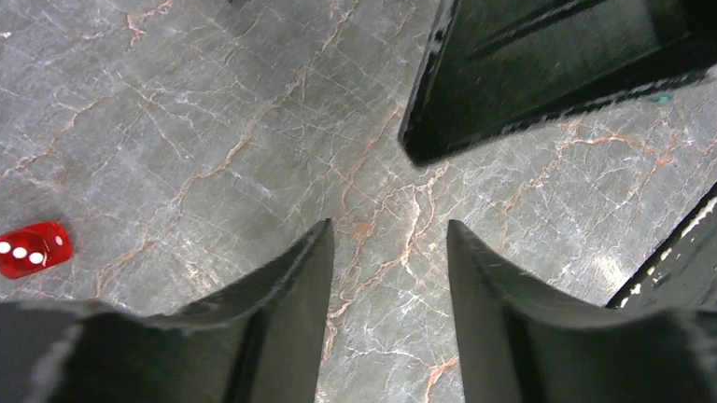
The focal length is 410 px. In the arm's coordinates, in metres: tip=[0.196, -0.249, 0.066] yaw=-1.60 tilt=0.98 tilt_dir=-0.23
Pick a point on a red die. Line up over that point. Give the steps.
Red die: pixel (33, 248)
Going straight down, the gripper lands at: (359, 225)
Error right in the image ≈ -0.127 m
Error up in the image ≈ -0.006 m
Image right, in the arm's axes = (cos(yaw), sin(yaw)) = (cos(-1.60), sin(-1.60)) = (-0.029, -1.000)
Image up, in the arm's axes = (-sin(yaw), cos(yaw)) = (1.000, -0.029)
Move = error right · image right + error up · image up = -0.127 · (-0.029, -1.000) + (-0.006) · (1.000, -0.029) = (-0.002, 0.127) m
New position = tip + move = (0.196, -0.249) + (-0.002, 0.127) = (0.194, -0.122) m
Distance to move = √((-0.002)² + 0.127²) = 0.127 m
Lined up to begin with (within 0.02 m)? 0.127 ≥ 0.02, so no
